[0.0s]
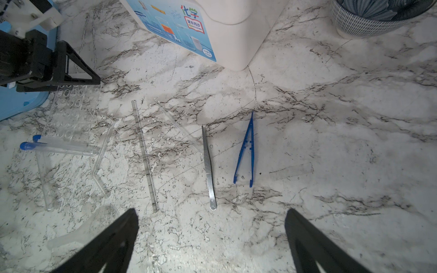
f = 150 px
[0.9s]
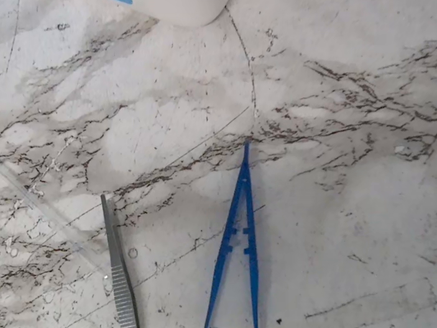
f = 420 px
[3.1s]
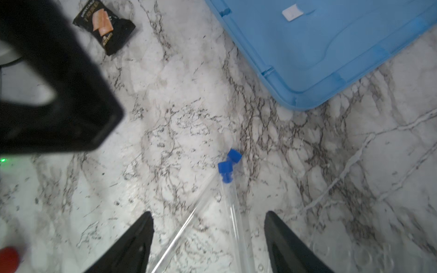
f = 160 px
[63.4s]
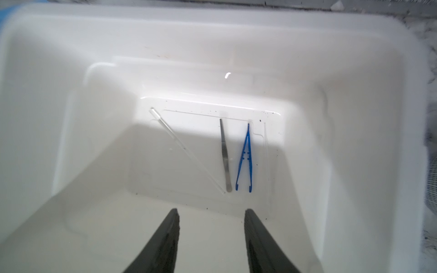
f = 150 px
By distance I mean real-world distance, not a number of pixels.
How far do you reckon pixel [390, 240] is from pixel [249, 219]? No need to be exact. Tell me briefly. Around 86 mm, point to point.
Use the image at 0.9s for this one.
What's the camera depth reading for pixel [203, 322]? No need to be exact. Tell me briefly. Close to 210 mm.
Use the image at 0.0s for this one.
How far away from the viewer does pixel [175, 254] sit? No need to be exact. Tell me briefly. 218 mm, roughly.
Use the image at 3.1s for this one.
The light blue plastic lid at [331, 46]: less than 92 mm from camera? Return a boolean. False
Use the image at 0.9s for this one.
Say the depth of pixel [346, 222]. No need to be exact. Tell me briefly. I'd say 224 mm.
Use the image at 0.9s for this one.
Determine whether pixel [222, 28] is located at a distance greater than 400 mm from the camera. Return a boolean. False
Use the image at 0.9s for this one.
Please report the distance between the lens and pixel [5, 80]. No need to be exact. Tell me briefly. About 270 mm.
